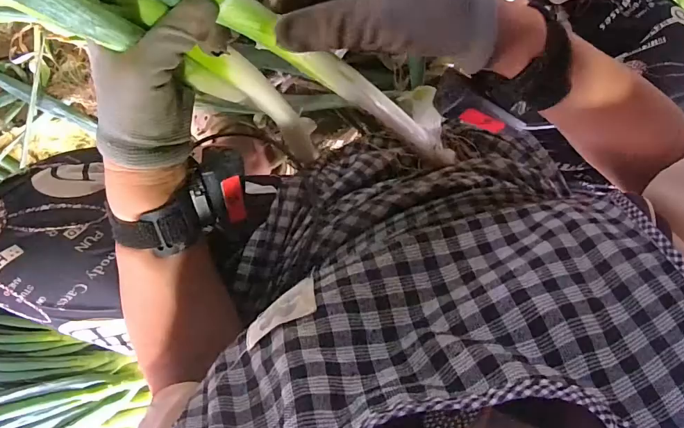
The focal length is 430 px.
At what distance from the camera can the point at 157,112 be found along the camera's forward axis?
22.6cm

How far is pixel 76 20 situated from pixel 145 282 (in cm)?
19.1

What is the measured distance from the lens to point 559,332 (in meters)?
0.16

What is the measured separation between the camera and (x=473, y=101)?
0.884 feet

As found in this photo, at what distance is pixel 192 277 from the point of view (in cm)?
30.3

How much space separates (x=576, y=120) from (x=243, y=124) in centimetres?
49.7

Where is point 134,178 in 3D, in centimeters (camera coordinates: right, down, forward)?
(-13.2, -2.0, 24.8)

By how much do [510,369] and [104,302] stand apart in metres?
0.30

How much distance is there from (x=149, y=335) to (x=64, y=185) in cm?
13.9

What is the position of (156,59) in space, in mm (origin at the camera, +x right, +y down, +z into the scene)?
(-99, -81, 201)

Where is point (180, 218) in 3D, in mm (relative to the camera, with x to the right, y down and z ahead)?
(-109, 4, 274)

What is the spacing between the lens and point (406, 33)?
0.680ft

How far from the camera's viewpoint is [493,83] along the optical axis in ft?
0.85

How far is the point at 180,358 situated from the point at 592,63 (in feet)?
1.19

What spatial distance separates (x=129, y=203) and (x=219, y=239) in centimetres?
8.5

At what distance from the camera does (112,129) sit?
223mm

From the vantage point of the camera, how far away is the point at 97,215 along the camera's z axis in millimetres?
300

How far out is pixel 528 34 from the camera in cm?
20.9
